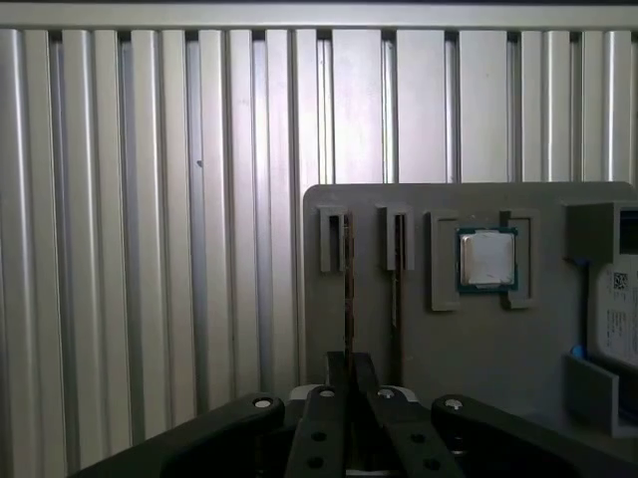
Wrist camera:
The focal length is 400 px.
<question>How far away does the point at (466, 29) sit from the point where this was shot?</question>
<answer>9.5 inches</answer>
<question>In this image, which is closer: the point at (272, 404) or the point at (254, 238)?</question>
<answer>the point at (272, 404)</answer>
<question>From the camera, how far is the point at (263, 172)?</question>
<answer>9.3 inches</answer>
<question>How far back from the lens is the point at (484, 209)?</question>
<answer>9.2 inches</answer>
